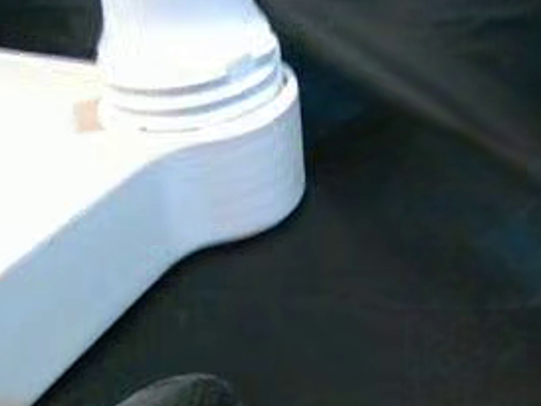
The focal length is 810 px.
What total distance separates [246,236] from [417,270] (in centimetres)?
4.9

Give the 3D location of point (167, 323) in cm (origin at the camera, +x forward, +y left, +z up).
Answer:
(20.0, 2.4, -3.0)

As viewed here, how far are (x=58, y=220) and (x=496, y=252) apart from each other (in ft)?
0.363

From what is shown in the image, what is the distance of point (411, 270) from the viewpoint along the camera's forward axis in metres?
0.212

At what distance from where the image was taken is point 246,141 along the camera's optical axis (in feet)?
0.705

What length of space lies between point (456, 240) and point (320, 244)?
3.8 centimetres

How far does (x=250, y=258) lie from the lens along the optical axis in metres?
0.221

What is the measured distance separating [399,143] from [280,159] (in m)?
0.056

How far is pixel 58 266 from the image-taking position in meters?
0.184

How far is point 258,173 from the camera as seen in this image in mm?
220

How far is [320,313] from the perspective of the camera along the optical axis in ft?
0.653

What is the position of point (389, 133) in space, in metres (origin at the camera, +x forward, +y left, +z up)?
(0.268, -0.040, 0.023)

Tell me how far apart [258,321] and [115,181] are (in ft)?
0.155

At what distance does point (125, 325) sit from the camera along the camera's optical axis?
202mm

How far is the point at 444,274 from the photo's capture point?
20.8 centimetres

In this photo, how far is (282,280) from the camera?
213mm

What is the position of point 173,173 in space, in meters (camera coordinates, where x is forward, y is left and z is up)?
(0.212, 0.024, 0.007)
